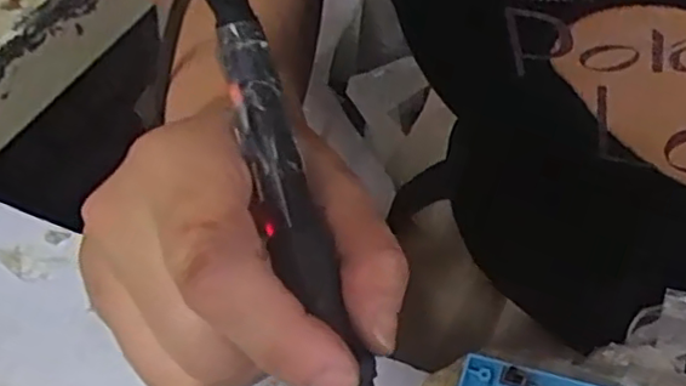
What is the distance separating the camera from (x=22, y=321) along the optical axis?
1.094 feet

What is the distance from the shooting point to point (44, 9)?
0.46 m

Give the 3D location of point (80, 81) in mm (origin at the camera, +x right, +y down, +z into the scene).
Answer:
(-155, -65, 485)

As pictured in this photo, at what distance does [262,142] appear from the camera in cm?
20.6

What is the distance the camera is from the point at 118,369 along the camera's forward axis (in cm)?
30.8

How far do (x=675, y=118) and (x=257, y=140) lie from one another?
0.13 meters

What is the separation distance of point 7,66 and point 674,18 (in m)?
0.37

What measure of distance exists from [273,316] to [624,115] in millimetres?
136

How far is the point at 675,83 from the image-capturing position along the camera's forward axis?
21.2 cm

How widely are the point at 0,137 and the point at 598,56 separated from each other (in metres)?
0.35

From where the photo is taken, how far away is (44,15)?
1.494 ft

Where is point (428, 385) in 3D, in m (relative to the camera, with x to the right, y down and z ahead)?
(0.031, 0.068, 0.244)

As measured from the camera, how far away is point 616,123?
0.759 ft

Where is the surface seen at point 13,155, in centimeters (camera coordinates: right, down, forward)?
(-18.2, -1.8, 45.5)

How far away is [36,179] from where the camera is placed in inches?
18.39

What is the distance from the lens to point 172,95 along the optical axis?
310 millimetres

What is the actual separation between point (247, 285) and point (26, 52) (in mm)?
328

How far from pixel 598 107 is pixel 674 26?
4.8 cm
